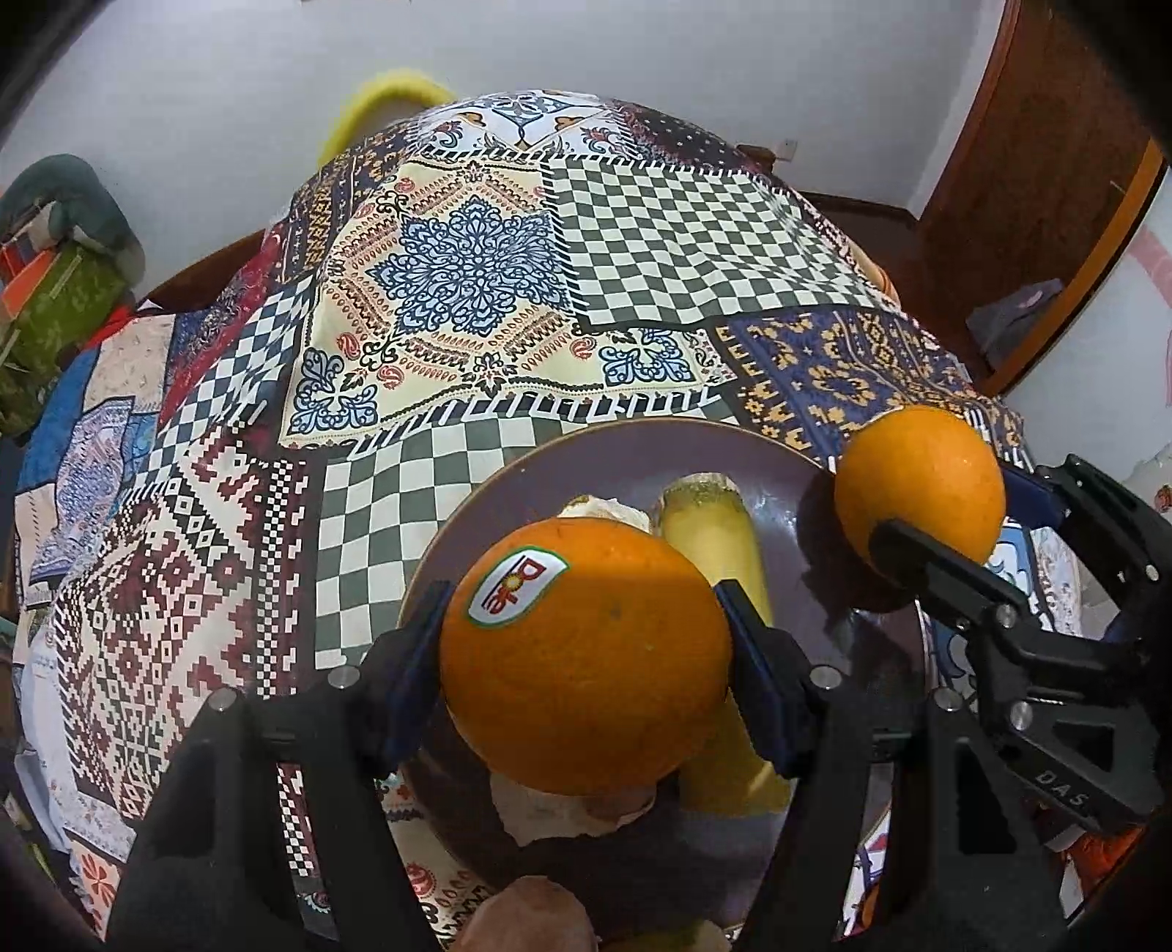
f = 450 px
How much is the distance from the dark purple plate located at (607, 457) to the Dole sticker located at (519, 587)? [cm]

Between the dark purple plate located at (607, 457) and the Dole sticker located at (519, 587), the distance is 8.9 cm.

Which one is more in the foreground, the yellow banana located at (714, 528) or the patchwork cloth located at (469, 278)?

From the camera's viewpoint, the closer of the yellow banana located at (714, 528) and the patchwork cloth located at (469, 278) is the yellow banana.

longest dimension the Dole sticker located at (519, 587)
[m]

Taking its longest dimension, the Dole sticker located at (519, 587) measures about 0.020 m.

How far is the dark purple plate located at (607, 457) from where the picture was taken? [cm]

The dark purple plate located at (607, 457) sits 16.4 cm from the camera.

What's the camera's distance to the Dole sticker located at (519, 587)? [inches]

Seen from the camera, the Dole sticker located at (519, 587) lies at a depth of 3.2 in.

